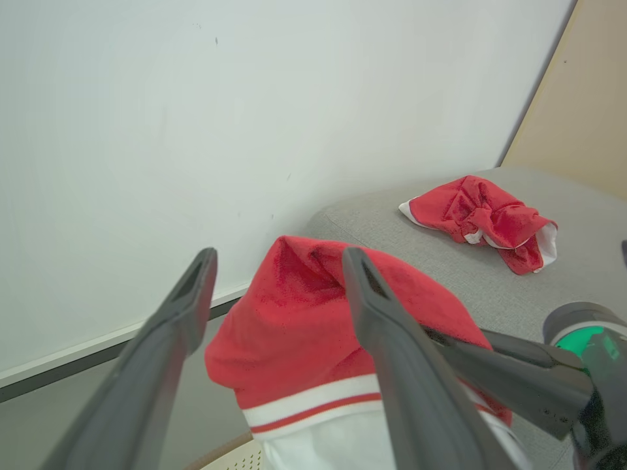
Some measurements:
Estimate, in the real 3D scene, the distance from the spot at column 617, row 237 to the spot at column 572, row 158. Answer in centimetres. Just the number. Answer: 74.9
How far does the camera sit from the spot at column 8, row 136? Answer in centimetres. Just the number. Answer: 35.1
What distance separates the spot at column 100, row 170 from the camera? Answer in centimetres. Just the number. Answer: 44.5
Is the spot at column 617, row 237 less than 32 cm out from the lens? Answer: no
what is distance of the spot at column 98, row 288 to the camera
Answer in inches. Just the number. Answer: 20.6
